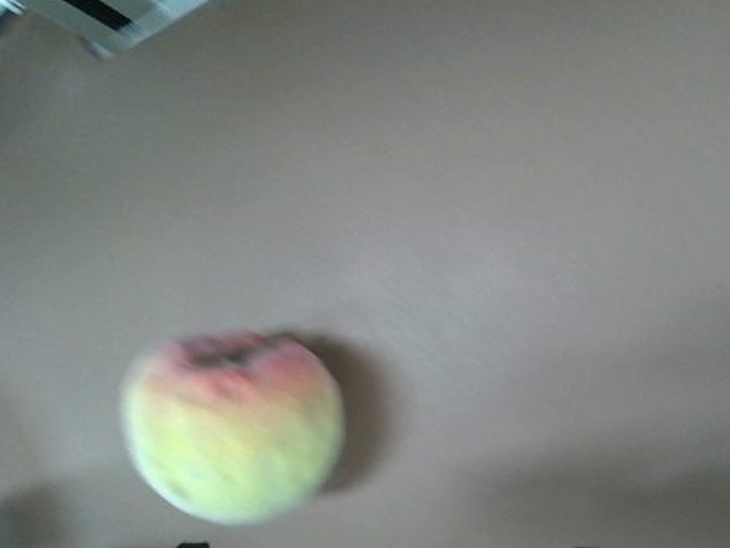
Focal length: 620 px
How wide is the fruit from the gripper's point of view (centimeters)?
To grasp the fruit, the gripper must open about 8.1 cm.
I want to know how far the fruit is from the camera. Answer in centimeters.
The distance from the camera to the fruit comes out to 21.1 cm.
